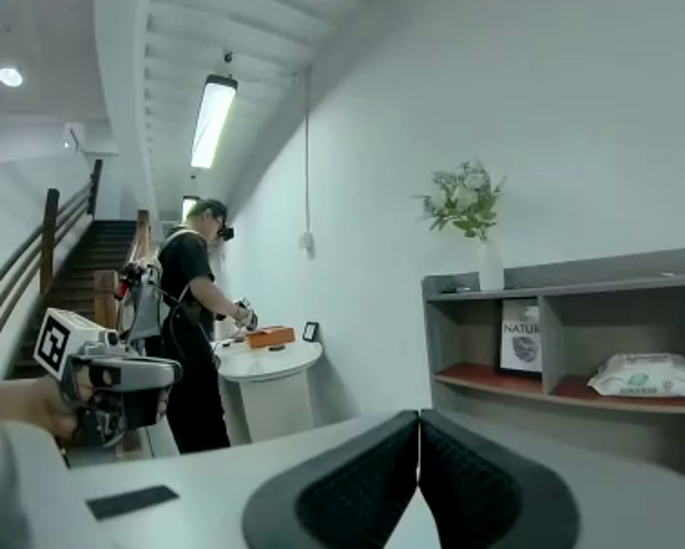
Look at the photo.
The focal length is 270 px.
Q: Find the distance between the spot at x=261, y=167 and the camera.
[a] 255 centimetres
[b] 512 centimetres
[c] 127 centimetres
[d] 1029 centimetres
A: a
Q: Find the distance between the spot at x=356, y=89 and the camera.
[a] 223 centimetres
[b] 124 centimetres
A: b
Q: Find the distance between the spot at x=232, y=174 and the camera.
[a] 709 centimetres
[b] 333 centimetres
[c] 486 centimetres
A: b
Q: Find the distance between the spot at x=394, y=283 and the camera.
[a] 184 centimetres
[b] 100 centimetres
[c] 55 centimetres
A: b
